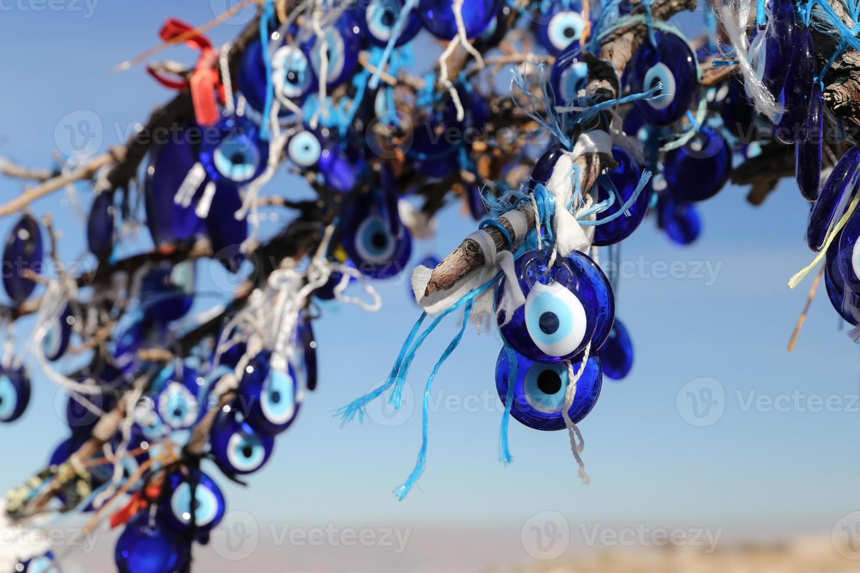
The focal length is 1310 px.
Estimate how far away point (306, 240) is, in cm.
97.2
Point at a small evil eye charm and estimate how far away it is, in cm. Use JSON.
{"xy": [557, 307], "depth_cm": 47.4}
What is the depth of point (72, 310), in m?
0.994
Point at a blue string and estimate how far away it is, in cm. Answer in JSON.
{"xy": [426, 411], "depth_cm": 49.8}
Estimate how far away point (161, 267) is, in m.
1.035
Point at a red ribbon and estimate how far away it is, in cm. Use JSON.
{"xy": [200, 75], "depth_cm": 86.2}
